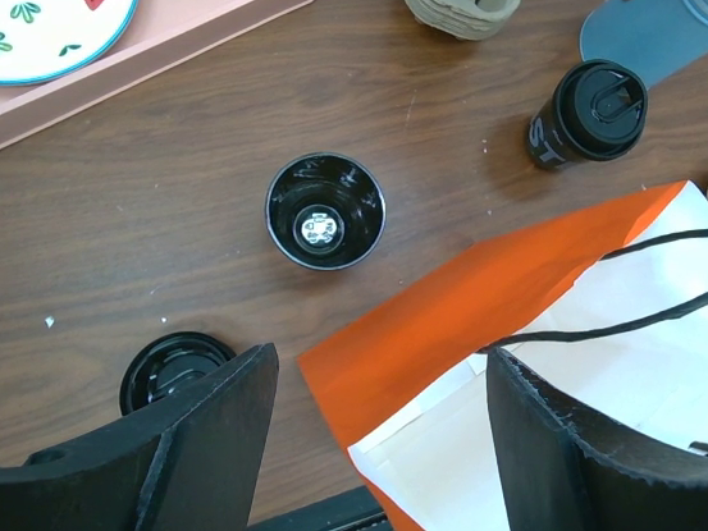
Say whether the black lid at 178,358 is left of the gripper.

Yes

Say whether the bag at 685,397 is left of the gripper.

No

After a 3in push forward along its pointing axis, is the end effector still shy of the black lid at 178,358?

Yes

How far does the hand need to go straight ahead to be even with the bag at 685,397 in inches? Number only.

1.5

